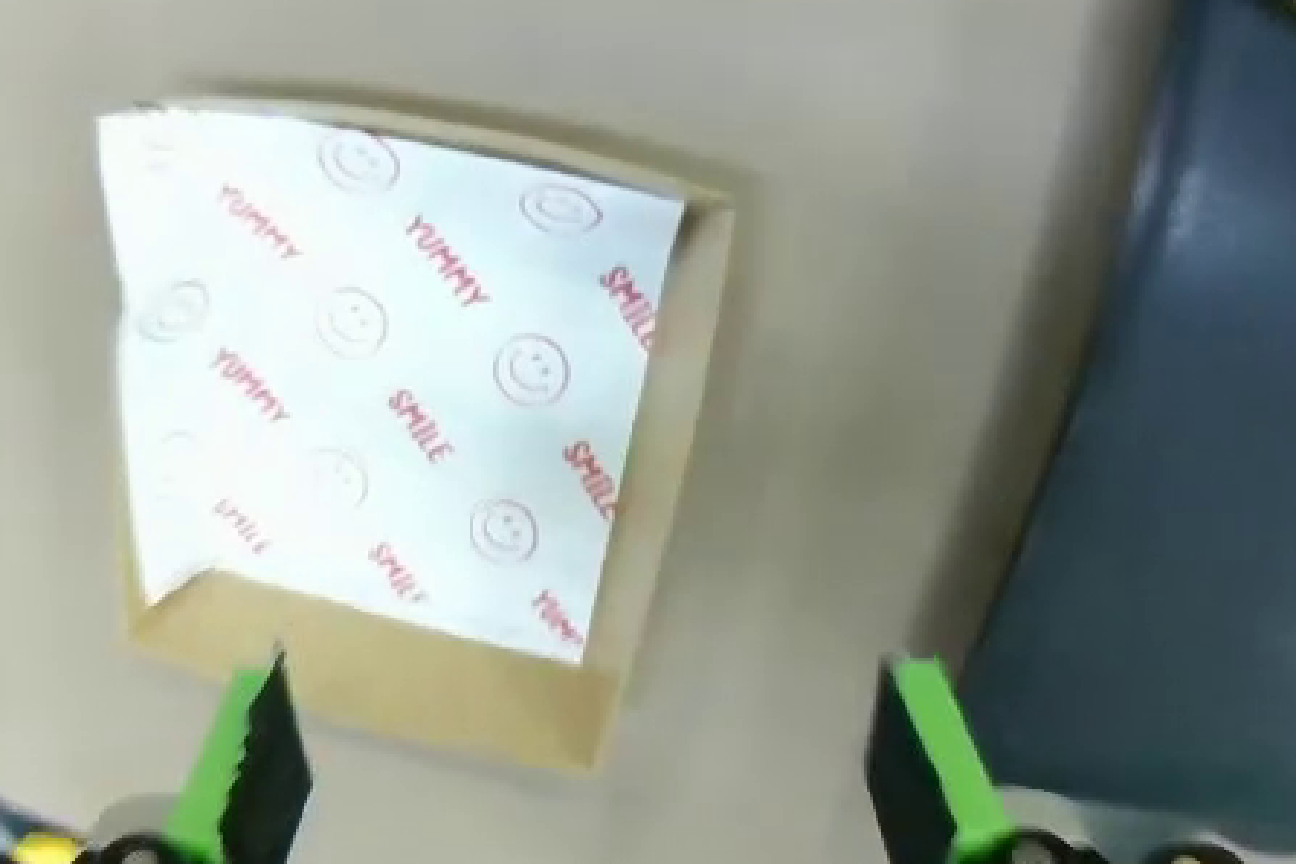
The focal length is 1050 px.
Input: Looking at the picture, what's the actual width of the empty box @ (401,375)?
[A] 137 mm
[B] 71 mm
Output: A
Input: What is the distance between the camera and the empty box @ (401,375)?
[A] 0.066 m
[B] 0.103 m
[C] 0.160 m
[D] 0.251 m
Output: D
